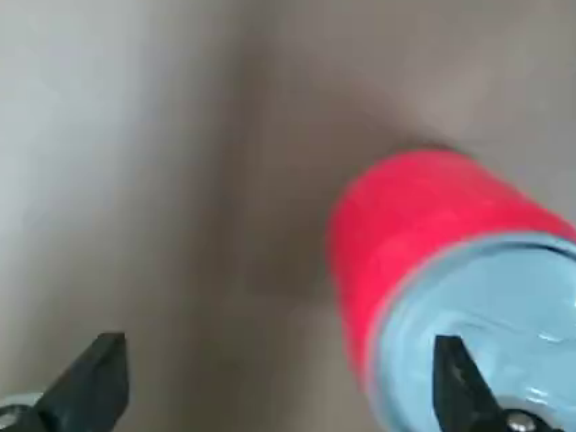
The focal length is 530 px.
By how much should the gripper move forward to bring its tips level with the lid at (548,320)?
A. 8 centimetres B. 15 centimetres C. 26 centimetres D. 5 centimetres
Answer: B
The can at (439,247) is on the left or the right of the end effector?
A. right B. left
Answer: A
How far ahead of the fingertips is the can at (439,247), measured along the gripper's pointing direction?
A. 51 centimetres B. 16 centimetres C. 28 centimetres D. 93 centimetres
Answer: B
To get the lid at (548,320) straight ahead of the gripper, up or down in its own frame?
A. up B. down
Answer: B
